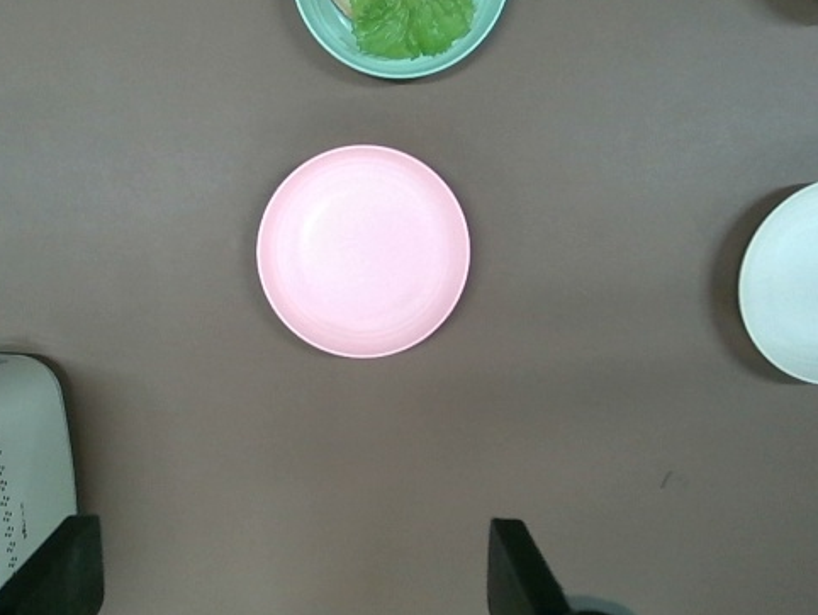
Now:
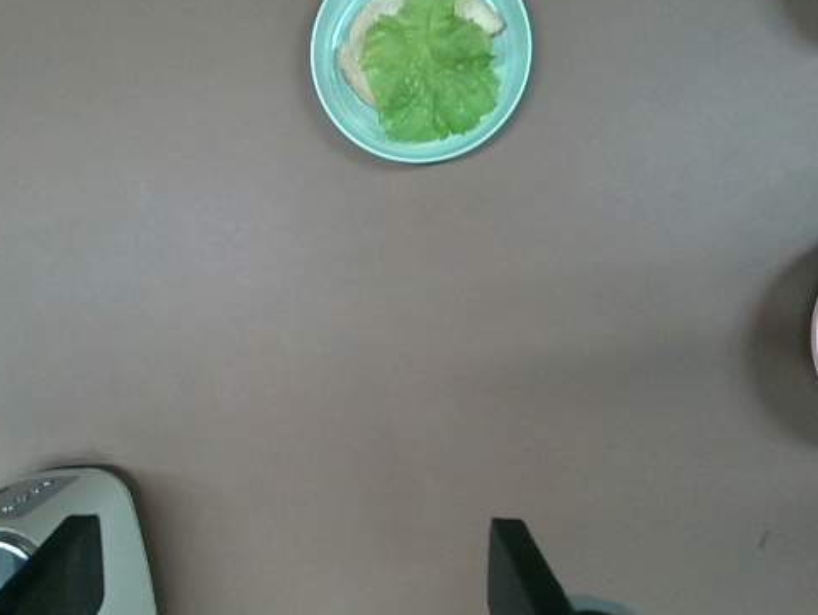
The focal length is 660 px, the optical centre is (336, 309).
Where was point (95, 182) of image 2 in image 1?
[52, 58]
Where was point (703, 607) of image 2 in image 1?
[604, 537]
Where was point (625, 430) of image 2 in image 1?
[554, 365]
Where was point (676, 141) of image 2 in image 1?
[635, 90]
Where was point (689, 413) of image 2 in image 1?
[615, 355]
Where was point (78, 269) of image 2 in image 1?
[25, 148]
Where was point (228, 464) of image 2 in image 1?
[163, 364]
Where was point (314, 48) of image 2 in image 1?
out of view
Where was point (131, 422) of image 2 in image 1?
[67, 312]
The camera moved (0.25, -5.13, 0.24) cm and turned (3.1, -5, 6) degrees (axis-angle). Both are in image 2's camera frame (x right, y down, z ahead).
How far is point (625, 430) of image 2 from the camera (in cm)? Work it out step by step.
Match in image 1: (554, 365)
Lens distortion: small
Without the rotation = (554, 365) rotated by (-3.1, 5, -6) degrees = (628, 376)
Parallax in y = 376 - 430 = -54 px
Pixels from centre = 376 - 309 = 67 px
Depth = (focal length × move down - pixels from centre × move ahead) / parallax = (660 × (-5.13) - 67 × 0.24) / (-54) = (-3385.8 - 16.08) / (-54) = -3401.88 / (-54) = 63.0 cm
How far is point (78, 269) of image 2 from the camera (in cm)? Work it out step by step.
Match in image 1: (25, 148)
Lens distortion: small
Without the rotation = (25, 148) rotated by (-3.1, 5, -6) degrees = (83, 219)
Parallax in y = 219 - 269 = -50 px
Pixels from centre = 219 - 309 = -90 px
Depth = (focal length × move down - pixels from centre × move ahead) / parallax = (660 × (-5.13) - (-90) × 0.24) / (-50) = (-3385.8 - (-21.6)) / (-50) = -3364.2 / (-50) = 67.3 cm
